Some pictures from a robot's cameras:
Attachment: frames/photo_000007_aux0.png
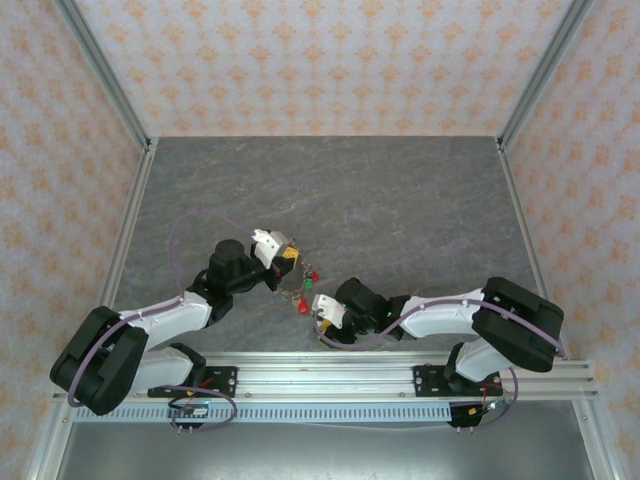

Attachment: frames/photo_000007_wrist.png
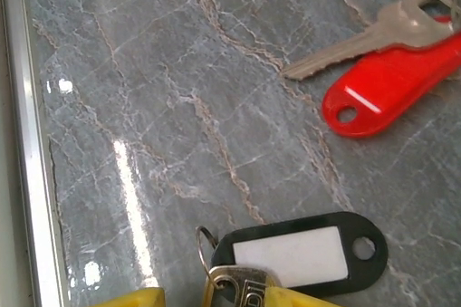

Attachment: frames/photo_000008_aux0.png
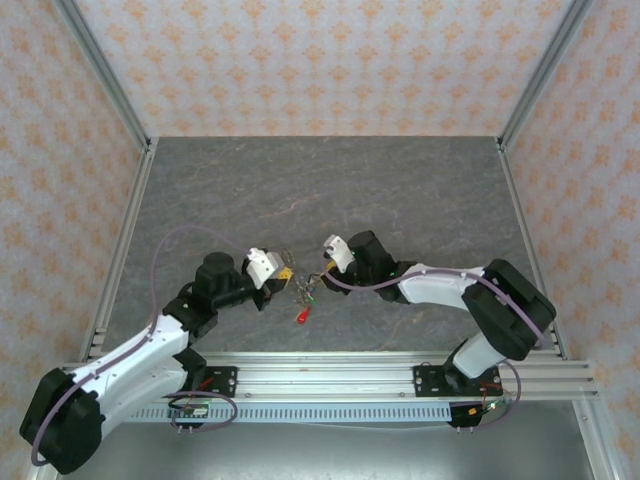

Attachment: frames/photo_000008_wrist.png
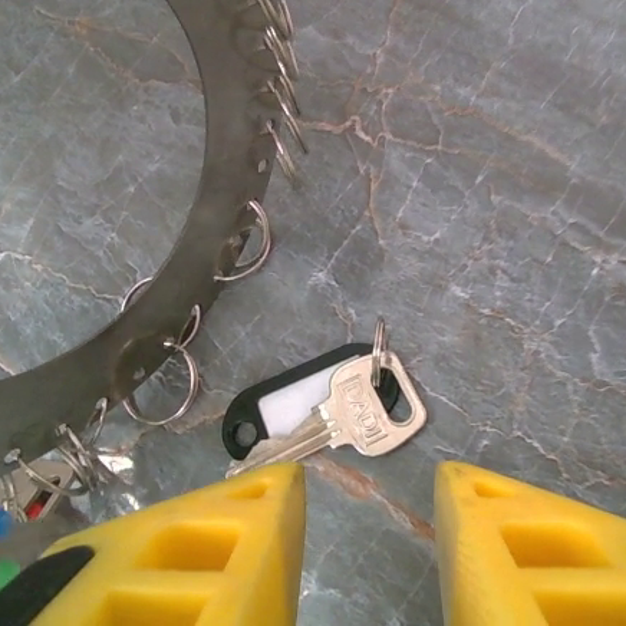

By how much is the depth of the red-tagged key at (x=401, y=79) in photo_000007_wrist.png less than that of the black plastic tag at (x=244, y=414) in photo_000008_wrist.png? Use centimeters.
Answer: 4.9 cm
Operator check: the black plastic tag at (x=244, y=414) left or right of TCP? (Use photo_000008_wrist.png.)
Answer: Left
